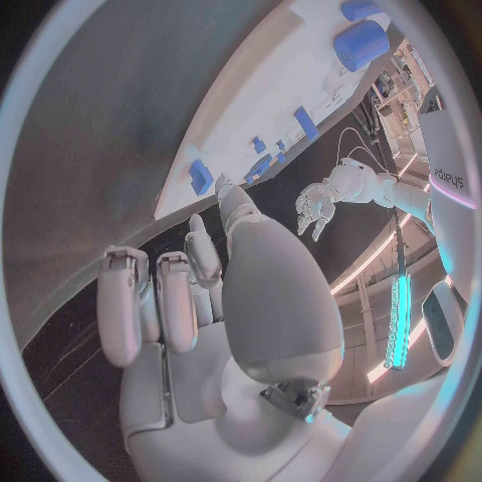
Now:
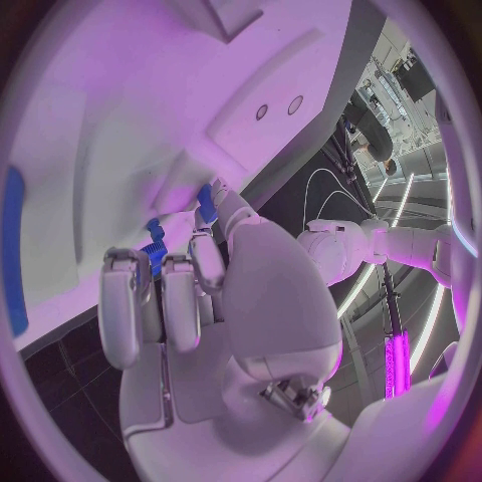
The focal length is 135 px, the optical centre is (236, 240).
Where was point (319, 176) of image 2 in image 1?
[348, 133]
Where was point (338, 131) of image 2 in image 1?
[366, 100]
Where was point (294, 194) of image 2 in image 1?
[327, 145]
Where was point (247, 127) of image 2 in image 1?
[322, 109]
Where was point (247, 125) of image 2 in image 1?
[322, 109]
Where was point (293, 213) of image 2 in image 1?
[325, 161]
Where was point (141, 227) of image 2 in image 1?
[275, 140]
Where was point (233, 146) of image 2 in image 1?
[315, 115]
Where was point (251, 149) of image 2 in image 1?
[318, 116]
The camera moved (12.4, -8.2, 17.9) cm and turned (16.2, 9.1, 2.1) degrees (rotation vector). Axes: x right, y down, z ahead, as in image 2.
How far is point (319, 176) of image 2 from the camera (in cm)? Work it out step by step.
Same point in image 1: (348, 133)
Lens distortion: too large to triangulate
Estimated depth ≈ 57.3 cm
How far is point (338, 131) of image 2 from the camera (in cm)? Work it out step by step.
Same point in image 1: (366, 100)
Lens distortion: too large to triangulate
Estimated depth ≈ 46.3 cm
